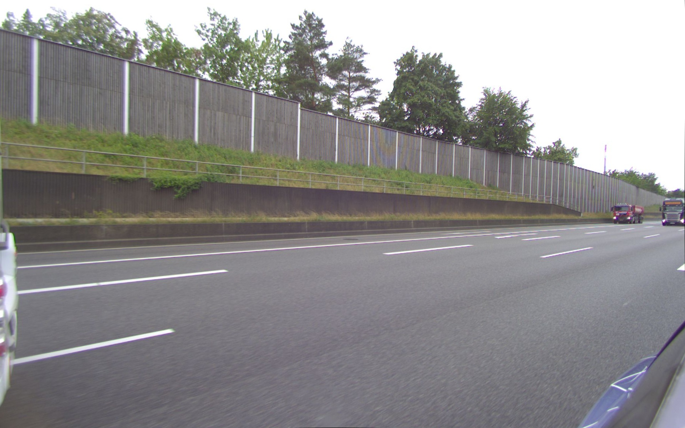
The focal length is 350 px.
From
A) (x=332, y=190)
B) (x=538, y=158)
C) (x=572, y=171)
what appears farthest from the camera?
(x=572, y=171)

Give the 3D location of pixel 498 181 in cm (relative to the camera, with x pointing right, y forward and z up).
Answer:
(2126, 4675, 356)

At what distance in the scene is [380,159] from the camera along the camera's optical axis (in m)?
34.3

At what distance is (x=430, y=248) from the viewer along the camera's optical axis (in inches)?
576

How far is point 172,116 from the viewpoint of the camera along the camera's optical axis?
90.9 inches

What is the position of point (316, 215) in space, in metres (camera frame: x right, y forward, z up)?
(-1.29, 21.66, -0.35)

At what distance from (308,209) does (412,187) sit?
510 inches

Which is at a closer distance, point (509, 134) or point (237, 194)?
point (237, 194)

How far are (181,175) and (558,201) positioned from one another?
56.5 meters

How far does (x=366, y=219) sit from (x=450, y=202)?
1173 centimetres

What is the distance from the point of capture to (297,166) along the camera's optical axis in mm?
25252

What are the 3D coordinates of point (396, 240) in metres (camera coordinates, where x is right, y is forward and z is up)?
(3.08, 18.73, -1.53)

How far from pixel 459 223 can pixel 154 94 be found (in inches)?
1237

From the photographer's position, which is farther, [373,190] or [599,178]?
[599,178]

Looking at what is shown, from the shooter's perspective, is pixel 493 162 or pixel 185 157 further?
pixel 493 162

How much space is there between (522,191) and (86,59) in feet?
180

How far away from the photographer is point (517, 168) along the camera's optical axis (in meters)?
48.9

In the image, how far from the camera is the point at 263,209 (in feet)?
66.3

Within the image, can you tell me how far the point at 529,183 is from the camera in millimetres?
50824

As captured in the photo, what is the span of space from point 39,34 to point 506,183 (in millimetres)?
51917

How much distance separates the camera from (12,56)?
183cm

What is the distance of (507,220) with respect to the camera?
37.2 m

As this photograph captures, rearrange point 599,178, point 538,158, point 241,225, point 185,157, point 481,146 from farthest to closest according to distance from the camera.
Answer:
point 599,178 > point 538,158 > point 481,146 > point 185,157 > point 241,225
